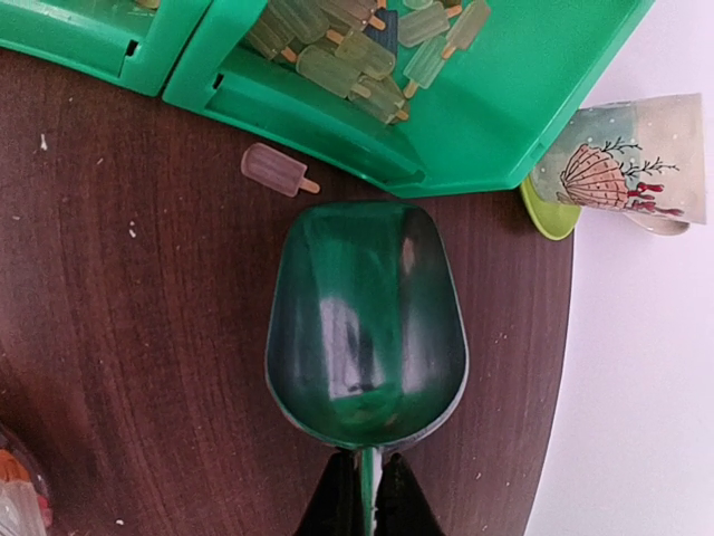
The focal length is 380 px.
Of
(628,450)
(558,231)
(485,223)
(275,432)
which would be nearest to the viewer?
(275,432)

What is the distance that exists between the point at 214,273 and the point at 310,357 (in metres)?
0.065

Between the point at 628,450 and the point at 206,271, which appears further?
the point at 628,450

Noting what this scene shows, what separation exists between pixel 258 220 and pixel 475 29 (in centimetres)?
13.4

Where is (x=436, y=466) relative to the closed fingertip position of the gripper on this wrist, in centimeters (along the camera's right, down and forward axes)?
(5.4, 9.6, 16.1)

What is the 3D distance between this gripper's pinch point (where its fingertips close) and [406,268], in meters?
0.059

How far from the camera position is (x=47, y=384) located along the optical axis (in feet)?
0.334

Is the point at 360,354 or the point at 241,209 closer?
the point at 360,354

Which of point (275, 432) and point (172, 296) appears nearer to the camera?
point (172, 296)

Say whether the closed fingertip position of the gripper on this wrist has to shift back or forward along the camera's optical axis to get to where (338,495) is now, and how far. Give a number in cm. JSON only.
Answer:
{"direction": "back", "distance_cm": 2.2}

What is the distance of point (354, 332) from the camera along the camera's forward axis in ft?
0.334

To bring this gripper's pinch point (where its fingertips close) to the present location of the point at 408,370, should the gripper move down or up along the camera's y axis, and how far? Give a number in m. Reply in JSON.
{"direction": "up", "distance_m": 0.027}

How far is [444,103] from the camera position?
0.160m

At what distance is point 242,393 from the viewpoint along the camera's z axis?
15.4cm

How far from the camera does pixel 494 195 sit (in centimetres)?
25.1

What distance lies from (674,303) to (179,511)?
441mm

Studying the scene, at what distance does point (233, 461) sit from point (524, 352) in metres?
0.260

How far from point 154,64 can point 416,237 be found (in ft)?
0.324

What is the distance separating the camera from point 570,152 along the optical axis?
9.19 inches

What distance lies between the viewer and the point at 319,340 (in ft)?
0.330

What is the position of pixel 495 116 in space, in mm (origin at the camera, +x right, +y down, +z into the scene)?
(54, -60, 139)

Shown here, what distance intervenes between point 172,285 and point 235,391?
0.054 meters

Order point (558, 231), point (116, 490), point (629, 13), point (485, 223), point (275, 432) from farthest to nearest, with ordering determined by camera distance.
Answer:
point (558, 231), point (485, 223), point (275, 432), point (116, 490), point (629, 13)

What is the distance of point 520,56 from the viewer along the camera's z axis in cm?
13.1

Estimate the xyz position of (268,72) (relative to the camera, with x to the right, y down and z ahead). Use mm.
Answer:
(-34, -69, 121)

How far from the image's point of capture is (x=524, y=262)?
290mm

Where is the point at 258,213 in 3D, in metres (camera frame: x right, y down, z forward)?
(-0.043, -0.021, 0.150)
